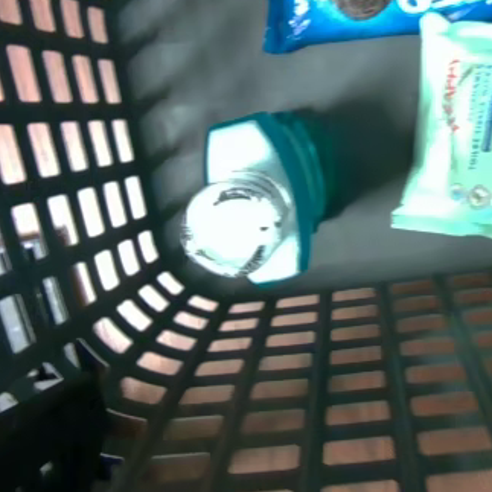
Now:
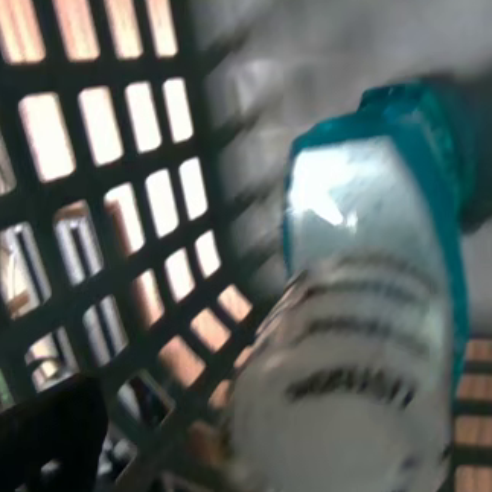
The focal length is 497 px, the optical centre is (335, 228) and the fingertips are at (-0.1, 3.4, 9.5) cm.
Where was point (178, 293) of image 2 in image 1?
[129, 271]
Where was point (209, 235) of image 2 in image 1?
[147, 234]
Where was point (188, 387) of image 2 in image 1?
[140, 332]
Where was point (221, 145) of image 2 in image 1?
[154, 167]
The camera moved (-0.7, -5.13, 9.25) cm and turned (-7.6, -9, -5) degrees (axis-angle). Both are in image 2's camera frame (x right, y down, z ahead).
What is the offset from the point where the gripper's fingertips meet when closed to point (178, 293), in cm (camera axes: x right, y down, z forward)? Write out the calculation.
Match in image 1: (129, 271)
Lens distortion: small
Without the rotation = (129, 271) rotated by (7.6, 9, 5) degrees = (216, 191)
Shift in y = 191 − 293 = -102 px
Pixels from centre = 191 − 228 = -37 px
Depth = (focal length × move down − pixels from centre × move ahead) / shift = (497 × (-5.13) − (-37) × 9.25) / (-102) = (-2549.61 − (-342.25)) / (-102) = -2207.36 / (-102) = 21.6 cm
Right of the camera = (x − centre x) × depth / focal length = (178 − 335) × 21.6 / 497 = -6.8 cm
Down from the camera = (y − centre y) × depth / focal length = (293 − 228) × 21.6 / 497 = 2.8 cm
From the fingertips = (right, down, depth) − fingertips = (-6.8, 2.8, 21.6) − (-0.1, 3.4, 9.5) = (-6.7, -0.6, 12.1) cm
Between the fingers? no
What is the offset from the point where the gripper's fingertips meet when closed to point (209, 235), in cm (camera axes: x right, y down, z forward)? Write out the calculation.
Match in image 1: (147, 234)
Lens distortion: small
Without the rotation = (147, 234) rotated by (7.6, 9, 5) degrees = (234, 156)
Shift in y = 156 − 235 = -79 px
Pixels from centre = 156 − 228 = -72 px
Depth = (focal length × move down − pixels from centre × move ahead) / shift = (497 × (-5.13) − (-72) × 9.25) / (-79) = (-2549.61 − (-666)) / (-79) = -1883.61 / (-79) = 23.8 cm
Right of the camera = (x − centre x) × depth / focal length = (209 − 335) × 23.8 / 497 = -6.0 cm
Down from the camera = (y − centre y) × depth / focal length = (235 − 228) × 23.8 / 497 = 0.3 cm
From the fingertips = (right, down, depth) − fingertips = (-6.0, 0.3, 23.8) − (-0.1, 3.4, 9.5) = (-5.9, -3.1, 14.3) cm
Between the fingers? no
